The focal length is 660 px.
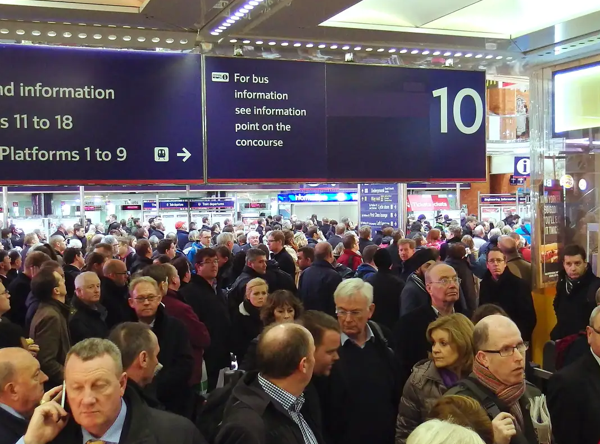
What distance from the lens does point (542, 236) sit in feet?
22.9

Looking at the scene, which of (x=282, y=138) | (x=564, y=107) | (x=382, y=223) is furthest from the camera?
(x=382, y=223)

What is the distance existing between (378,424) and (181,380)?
1.40 metres

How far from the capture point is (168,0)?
3698mm

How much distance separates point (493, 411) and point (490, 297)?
13.2 ft

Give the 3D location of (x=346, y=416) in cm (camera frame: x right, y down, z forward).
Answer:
(26, 109, 367)

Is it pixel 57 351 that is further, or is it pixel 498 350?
pixel 57 351

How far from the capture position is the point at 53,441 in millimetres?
2241

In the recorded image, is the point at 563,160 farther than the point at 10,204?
No

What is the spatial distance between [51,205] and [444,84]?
2443cm

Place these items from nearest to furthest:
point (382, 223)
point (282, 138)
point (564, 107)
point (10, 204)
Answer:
point (282, 138), point (564, 107), point (382, 223), point (10, 204)

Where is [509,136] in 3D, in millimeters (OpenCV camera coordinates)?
(5521, -2248, 18003)

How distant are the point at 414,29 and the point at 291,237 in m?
7.50

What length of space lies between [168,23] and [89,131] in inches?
32.3

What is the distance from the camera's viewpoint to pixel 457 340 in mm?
3521

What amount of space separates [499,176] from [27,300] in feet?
87.0

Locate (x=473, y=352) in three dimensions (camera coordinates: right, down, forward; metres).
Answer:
(0.92, 0.69, 3.55)

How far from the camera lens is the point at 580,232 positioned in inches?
272

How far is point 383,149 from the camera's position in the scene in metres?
4.73

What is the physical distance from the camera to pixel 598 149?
21.8 ft

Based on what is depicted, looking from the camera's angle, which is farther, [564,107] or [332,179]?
[564,107]

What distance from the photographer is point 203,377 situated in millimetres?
5432

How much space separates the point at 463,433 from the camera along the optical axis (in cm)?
208
